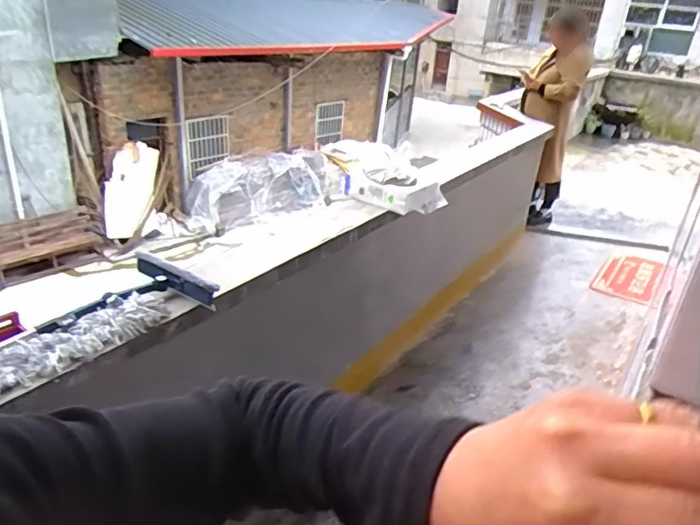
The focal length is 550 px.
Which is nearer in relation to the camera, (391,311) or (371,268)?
(371,268)

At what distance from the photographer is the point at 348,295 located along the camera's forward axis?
2239mm

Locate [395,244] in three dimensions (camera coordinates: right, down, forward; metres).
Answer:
(0.179, -0.071, 2.133)

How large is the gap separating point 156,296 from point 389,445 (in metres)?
1.122

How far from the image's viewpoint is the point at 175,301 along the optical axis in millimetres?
1308

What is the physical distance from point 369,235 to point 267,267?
530mm

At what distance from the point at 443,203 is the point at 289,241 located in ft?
2.237

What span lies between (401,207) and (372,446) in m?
1.717

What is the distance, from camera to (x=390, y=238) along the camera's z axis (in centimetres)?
208.0

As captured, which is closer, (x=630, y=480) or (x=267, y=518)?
(x=630, y=480)

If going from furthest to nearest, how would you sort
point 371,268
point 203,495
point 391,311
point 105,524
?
point 391,311 → point 371,268 → point 203,495 → point 105,524

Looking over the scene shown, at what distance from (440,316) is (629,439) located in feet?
8.675

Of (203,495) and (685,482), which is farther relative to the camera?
(203,495)

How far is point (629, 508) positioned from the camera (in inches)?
6.90

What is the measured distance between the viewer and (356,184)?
205.4cm

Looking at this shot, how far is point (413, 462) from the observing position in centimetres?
26.0

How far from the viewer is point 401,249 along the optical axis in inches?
86.48

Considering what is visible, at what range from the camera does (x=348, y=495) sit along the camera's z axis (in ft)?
0.993

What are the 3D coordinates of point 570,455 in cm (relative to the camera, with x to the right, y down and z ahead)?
(7.6, 6.7, 18.7)

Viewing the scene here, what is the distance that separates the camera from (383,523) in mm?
271

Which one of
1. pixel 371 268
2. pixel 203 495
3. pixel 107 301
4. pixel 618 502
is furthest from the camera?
pixel 371 268

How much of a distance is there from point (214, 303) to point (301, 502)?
1010 millimetres

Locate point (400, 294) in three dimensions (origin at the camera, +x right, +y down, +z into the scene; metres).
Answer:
(0.236, 0.148, 2.533)
